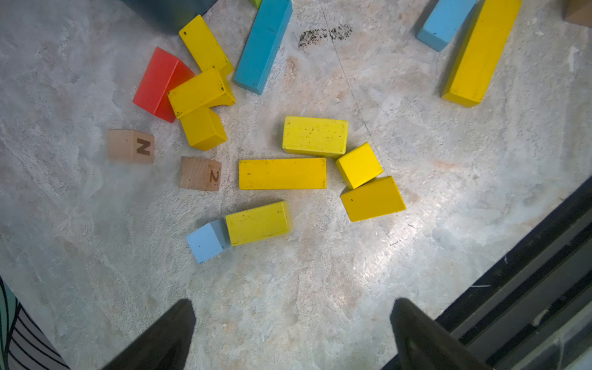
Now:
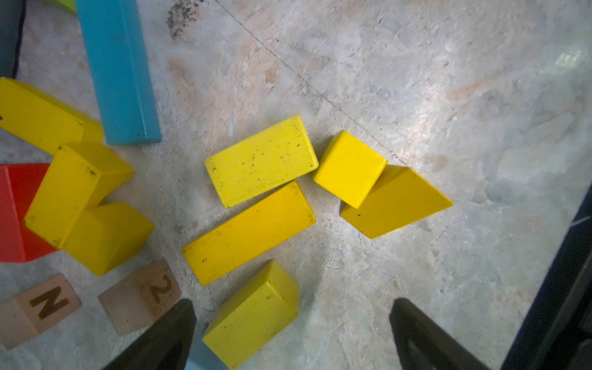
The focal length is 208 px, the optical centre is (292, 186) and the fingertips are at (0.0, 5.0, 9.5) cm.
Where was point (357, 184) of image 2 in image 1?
[360, 174]
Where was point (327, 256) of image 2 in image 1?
[319, 217]
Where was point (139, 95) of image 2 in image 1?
[266, 64]
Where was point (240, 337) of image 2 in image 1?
[248, 226]
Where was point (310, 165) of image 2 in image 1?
[340, 150]
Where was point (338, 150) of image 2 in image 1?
[359, 150]
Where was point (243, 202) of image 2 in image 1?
[292, 151]
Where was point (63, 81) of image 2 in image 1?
[225, 33]
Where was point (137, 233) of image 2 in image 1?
[221, 136]
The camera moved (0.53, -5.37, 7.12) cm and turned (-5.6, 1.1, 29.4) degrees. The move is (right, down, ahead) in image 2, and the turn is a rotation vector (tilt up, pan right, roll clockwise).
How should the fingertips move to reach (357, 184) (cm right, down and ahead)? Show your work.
In image 1: (360, 174)
Lens distortion: small
Corrected for the turn = (360, 174) rotated by (5.6, -1.1, -29.4) degrees = (337, 123)
Parallax in y = 123 - 184 = -61 px
Pixels from centre = 123 - 186 = -63 px
Depth = (focal length * move down - pixels from centre * move ahead) / parallax = (208 * (-5.37) - (-63) * 7.12) / (-61) = (-1116.96 - (-448.56)) / (-61) = -668.4 / (-61) = 11.0 cm
Right of the camera = (x - centre x) * depth / focal length = (357 - 292) * 11.0 / 208 = 3.4 cm
Down from the camera = (y - centre y) * depth / focal length = (184 - 186) * 11.0 / 208 = -0.1 cm
Offset = (right, down, depth) - fingertips = (3.4, -0.1, 11.0) - (0.0, 5.0, 9.5) = (3.4, -5.1, 1.5) cm
Between the fingers? no
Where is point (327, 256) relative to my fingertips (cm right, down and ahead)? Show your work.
In image 1: (319, 217)
Lens distortion: small
Corrected for the turn = (319, 217) rotated by (5.6, -1.1, -29.4) degrees = (322, 181)
Parallax in y = 181 - 256 = -75 px
Pixels from centre = 181 - 186 = -5 px
Depth = (focal length * move down - pixels from centre * move ahead) / parallax = (208 * (-5.37) - (-5) * 7.12) / (-75) = (-1116.96 - (-35.6)) / (-75) = -1081.36 / (-75) = 14.4 cm
Right of the camera ~ 2.4 cm
Down from the camera ~ 4.5 cm
Offset = (right, down, depth) - fingertips = (2.4, 4.5, 14.4) - (0.0, 5.0, 9.5) = (2.4, -0.5, 4.9) cm
Between the fingers? no
